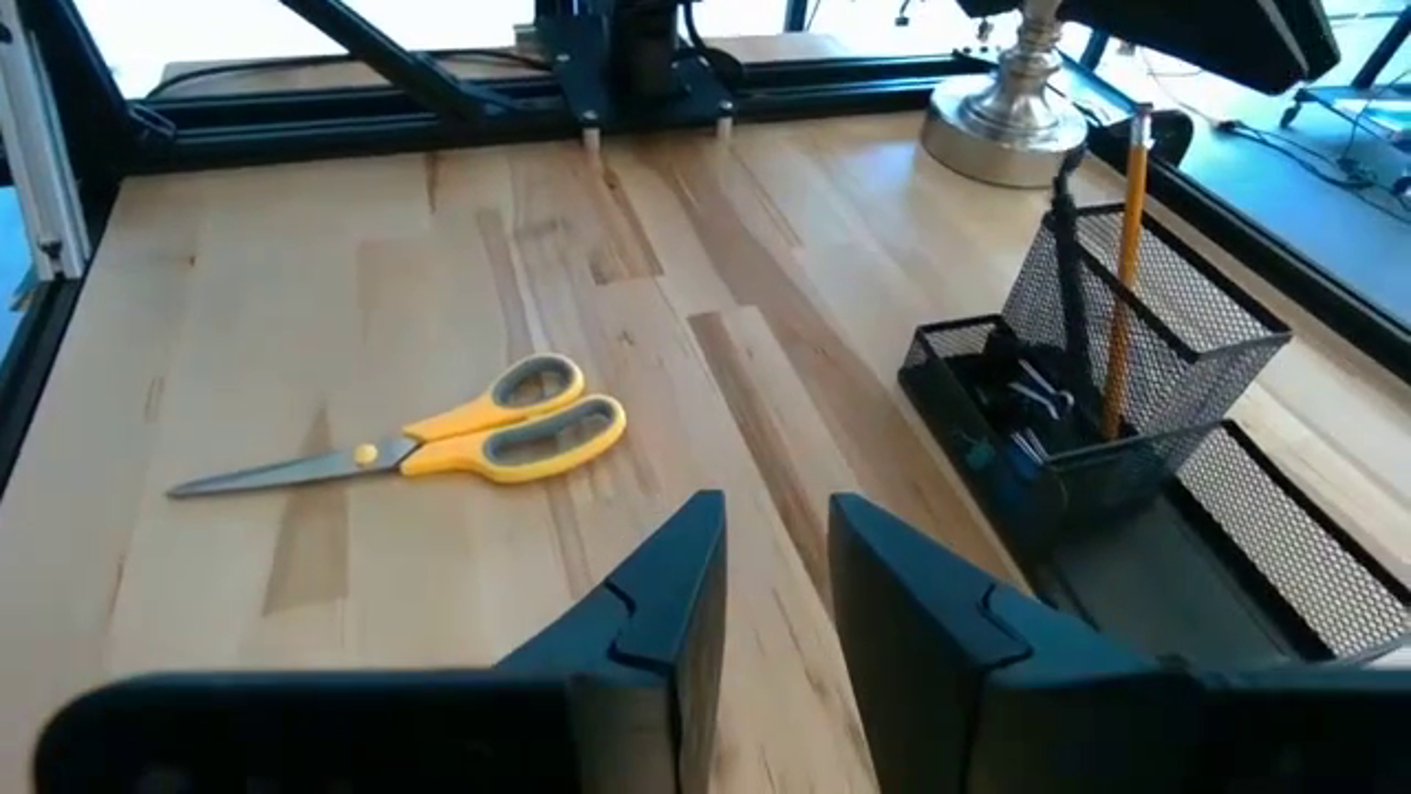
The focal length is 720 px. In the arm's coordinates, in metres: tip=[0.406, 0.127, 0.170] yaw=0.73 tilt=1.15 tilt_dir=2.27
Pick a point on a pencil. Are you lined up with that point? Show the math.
Pencil: pixel (1132, 241)
Spot straight below the gripper: below the picture
Offset right in the picture ≈ 0.187 m
Offset up in the picture ≈ 0.226 m
Picture right, in the arm's axes = (cos(yaw), sin(yaw)) = (cos(0.73), sin(0.73)) = (0.745, 0.667)
Picture up, in the arm's axes = (-sin(yaw), cos(yaw)) = (-0.667, 0.745)
Move = offset right × picture right + offset up × picture up = 0.187 × (0.745, 0.667) + 0.226 × (-0.667, 0.745) = (-0.011, 0.293) m
Goal = tip + move = (0.406, 0.127) + (-0.011, 0.293) = (0.395, 0.420) m
Length of the move = √((-0.011)² + 0.293²) = 0.293 m
Lined up (within 0.02 m)? 0.293 ≥ 0.02, so no
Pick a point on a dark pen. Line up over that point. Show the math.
Dark pen: pixel (1068, 276)
Spot straight below the gripper: below the picture
Offset right in the picture ≈ 0.156 m
Offset up in the picture ≈ 0.212 m
Picture right, in the arm's axes = (cos(yaw), sin(yaw)) = (cos(0.73), sin(0.73)) = (0.745, 0.667)
Picture up, in the arm's axes = (-sin(yaw), cos(yaw)) = (-0.667, 0.745)
Move = offset right × picture right + offset up × picture up = 0.156 × (0.745, 0.667) + 0.212 × (-0.667, 0.745) = (-0.025, 0.262) m
Goal = tip + move = (0.406, 0.127) + (-0.025, 0.262) = (0.381, 0.389) m
Length of the move = √((-0.025)² + 0.262²) = 0.263 m
Lined up already (within 0.02 m)? 0.263 ≥ 0.02, so no
